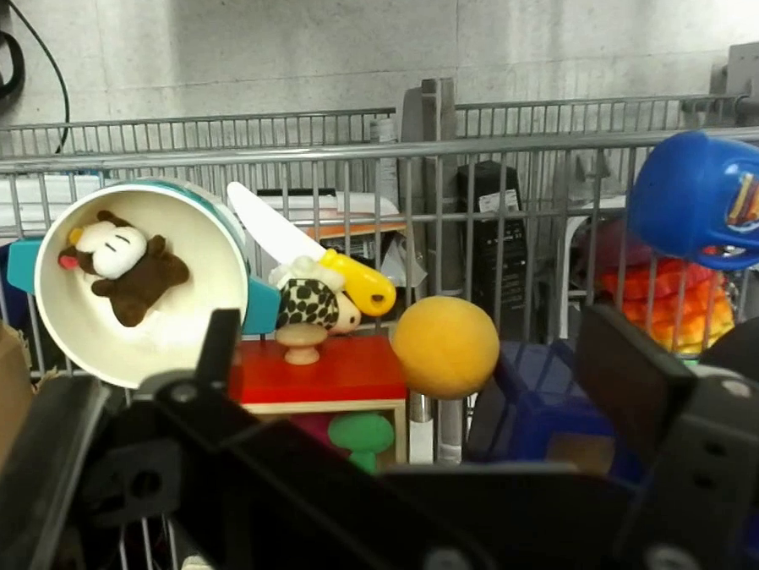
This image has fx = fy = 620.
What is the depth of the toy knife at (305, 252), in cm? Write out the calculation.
True span ≈ 12.5 cm
Edges: (231, 205), (391, 307)
Span in the image = √((391 - 231)² + (307 - 205)²) = 190 px
Distance = focal length · true span / span in the image = 620 · 12.5 / 190 = 40.8 cm
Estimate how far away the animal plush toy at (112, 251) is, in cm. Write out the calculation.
True span ≈ 6.1 cm
Edges: (87, 226), (159, 297)
Span in the image = √((159 - 87)² + (297 - 226)²) = 101 px
Distance = focal length · true span / span in the image = 620 · 6.1 / 101 = 37.4 cm
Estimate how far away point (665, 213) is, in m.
0.36
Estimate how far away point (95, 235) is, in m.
0.38
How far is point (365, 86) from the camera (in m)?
1.09
